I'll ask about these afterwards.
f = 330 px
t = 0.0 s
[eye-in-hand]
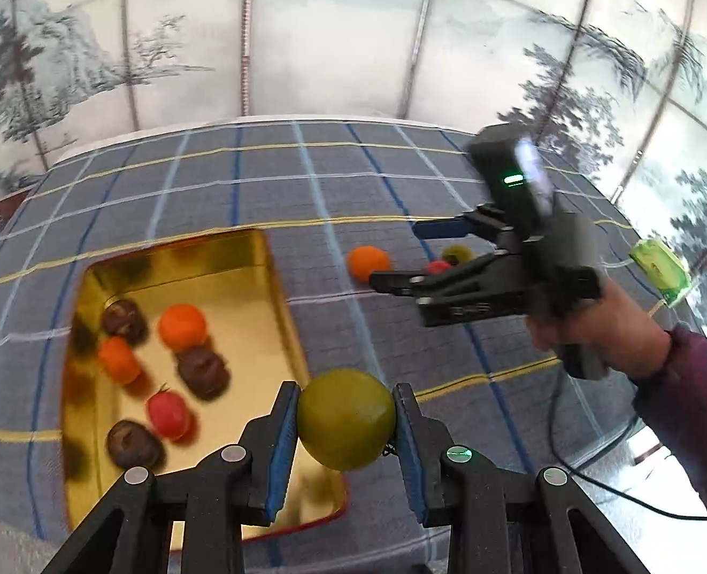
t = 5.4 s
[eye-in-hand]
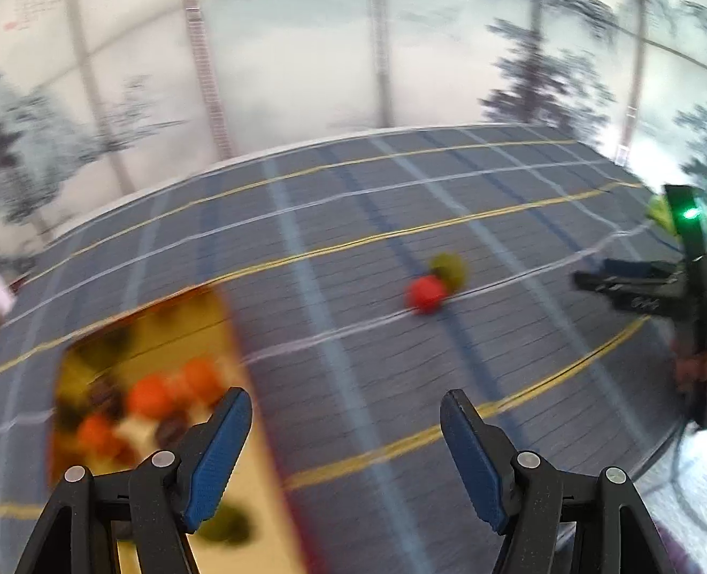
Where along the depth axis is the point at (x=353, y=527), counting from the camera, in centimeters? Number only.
15.8

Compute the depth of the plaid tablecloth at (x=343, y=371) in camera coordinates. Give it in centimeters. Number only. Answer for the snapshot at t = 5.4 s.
23.9

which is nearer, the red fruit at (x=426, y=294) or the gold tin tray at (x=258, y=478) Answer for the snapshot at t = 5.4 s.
gold tin tray

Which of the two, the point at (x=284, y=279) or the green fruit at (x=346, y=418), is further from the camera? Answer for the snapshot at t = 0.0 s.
point at (x=284, y=279)

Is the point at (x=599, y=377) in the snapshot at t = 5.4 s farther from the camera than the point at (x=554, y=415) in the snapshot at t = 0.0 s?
no

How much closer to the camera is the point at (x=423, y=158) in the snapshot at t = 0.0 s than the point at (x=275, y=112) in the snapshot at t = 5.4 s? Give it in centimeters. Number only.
30.7

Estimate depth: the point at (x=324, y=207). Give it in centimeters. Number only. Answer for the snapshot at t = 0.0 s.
38.7

